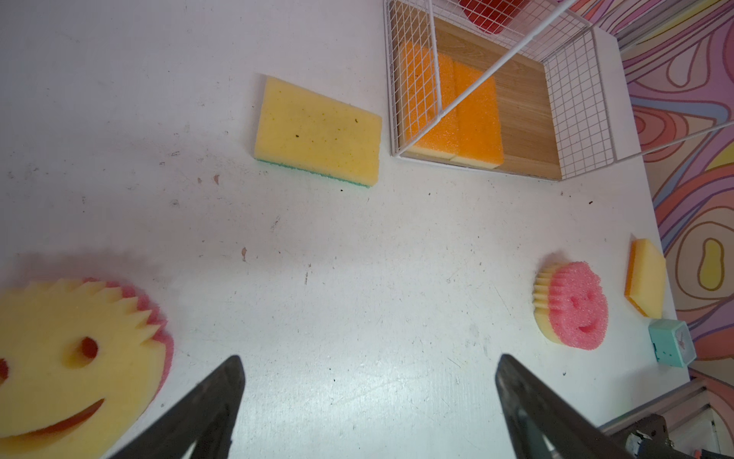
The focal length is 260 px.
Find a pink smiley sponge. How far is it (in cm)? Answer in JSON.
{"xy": [572, 306], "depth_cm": 32.3}
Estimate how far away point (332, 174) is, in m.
0.247
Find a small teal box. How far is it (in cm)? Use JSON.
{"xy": [673, 343], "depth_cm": 43.0}
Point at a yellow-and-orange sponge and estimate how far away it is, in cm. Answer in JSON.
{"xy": [645, 282], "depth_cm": 44.3}
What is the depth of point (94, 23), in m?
0.202
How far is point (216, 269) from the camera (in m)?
0.209
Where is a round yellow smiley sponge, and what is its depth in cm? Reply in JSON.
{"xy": [75, 365], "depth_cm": 14.4}
